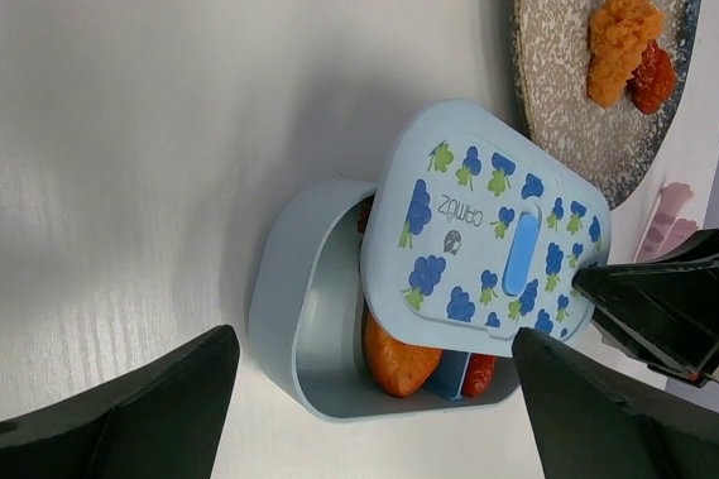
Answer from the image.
Relative to my fingertips, how far to the side is the round grey plate at [612, 144]?
A: 181 mm left
B: 181 mm right
Answer: B
By how much should the gripper move forward to bring its tips level with the food at [628, 22]?
A: 435 mm
B: 128 mm
C: 804 mm
D: 236 mm
Answer: D
State the lateral offset of the food at [628, 22] with respect to the gripper tips.
A: 152 mm left
B: 152 mm right
Answer: B
